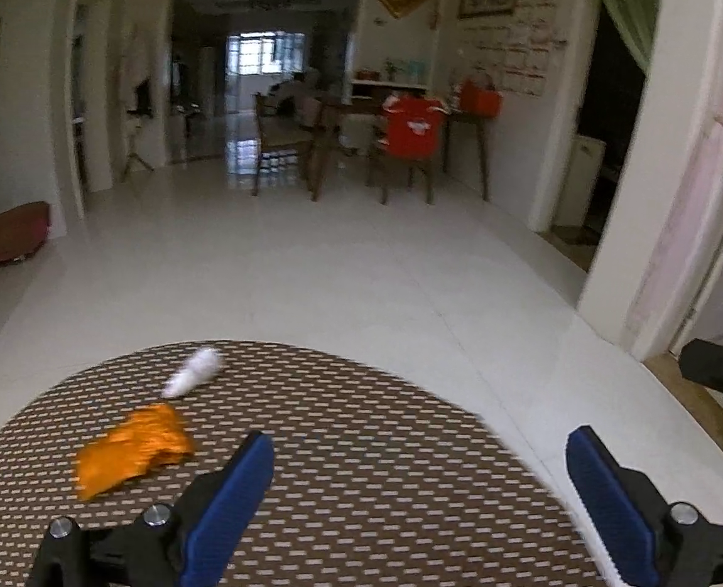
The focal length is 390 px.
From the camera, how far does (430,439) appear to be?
0.287 metres

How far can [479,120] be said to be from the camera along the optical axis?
2.880 meters

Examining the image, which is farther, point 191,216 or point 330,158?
point 330,158

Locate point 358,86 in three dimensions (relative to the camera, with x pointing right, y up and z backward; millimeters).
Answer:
(-104, 2289, -3861)

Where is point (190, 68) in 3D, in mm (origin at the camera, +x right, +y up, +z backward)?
(-2248, 2849, -3958)

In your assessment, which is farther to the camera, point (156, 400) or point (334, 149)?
point (334, 149)

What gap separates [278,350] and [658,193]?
1.599 meters

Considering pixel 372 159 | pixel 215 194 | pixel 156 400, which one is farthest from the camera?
pixel 372 159

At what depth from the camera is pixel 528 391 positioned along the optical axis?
1.294 m

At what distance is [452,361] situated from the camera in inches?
55.87

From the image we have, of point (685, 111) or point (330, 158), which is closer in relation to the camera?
point (685, 111)

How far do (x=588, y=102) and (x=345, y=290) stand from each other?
2.217m

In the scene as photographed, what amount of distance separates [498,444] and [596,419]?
3.952ft

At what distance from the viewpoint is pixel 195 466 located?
255 mm

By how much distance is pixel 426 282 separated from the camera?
1.917 m

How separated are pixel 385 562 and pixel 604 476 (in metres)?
0.181

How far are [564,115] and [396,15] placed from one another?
263.5cm

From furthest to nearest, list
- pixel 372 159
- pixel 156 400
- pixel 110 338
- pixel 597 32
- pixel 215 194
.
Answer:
1. pixel 372 159
2. pixel 215 194
3. pixel 597 32
4. pixel 110 338
5. pixel 156 400

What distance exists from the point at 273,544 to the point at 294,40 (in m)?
5.296

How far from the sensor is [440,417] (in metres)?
0.306

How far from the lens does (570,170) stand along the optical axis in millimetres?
2523

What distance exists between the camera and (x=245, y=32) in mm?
3970

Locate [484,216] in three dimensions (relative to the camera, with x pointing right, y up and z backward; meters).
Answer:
(0.924, 0.604, -2.816)
